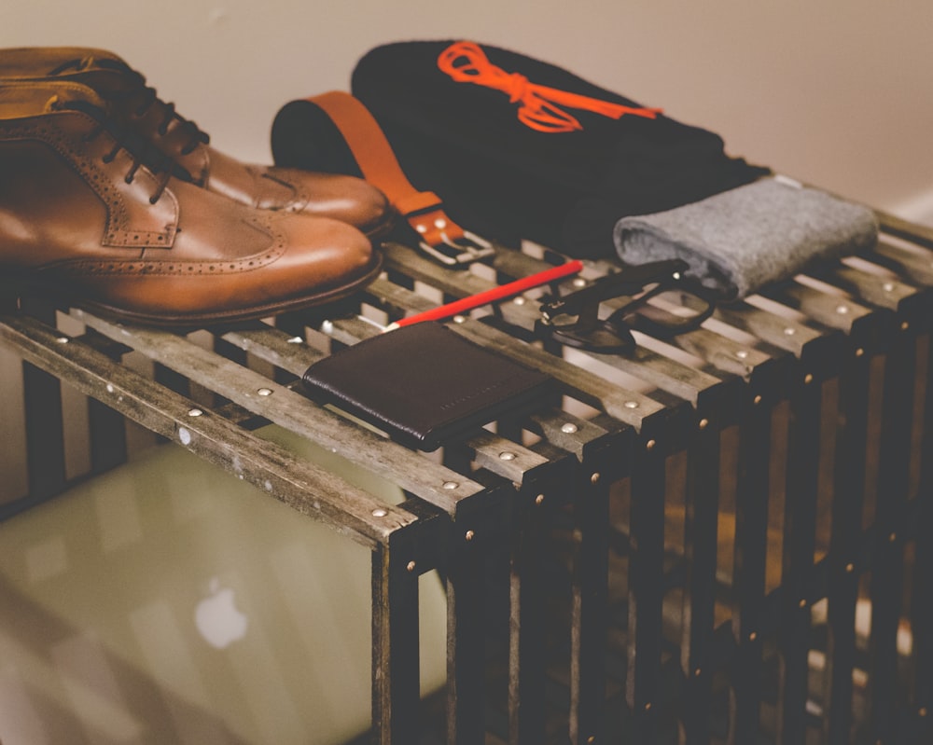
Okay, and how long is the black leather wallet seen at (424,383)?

approximately 11.6 cm

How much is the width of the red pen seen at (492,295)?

approximately 0.6 cm

